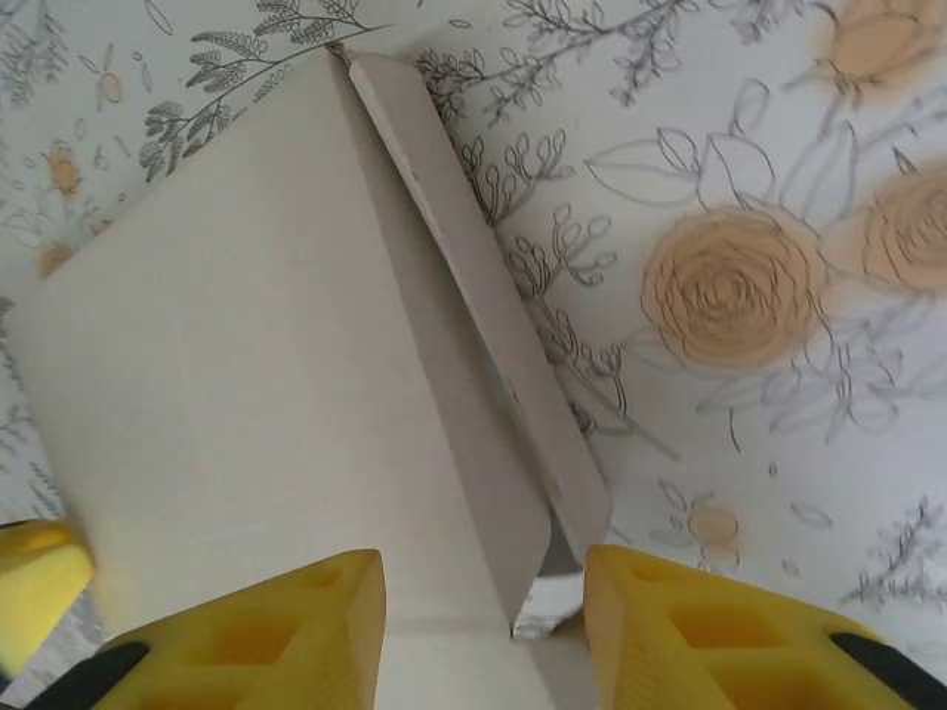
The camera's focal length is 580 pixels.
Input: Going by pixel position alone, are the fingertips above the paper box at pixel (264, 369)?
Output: no
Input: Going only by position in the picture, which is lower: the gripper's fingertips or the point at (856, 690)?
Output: the point at (856, 690)
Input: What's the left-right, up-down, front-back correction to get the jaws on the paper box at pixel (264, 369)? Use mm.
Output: left 55, up 6 and forward 62
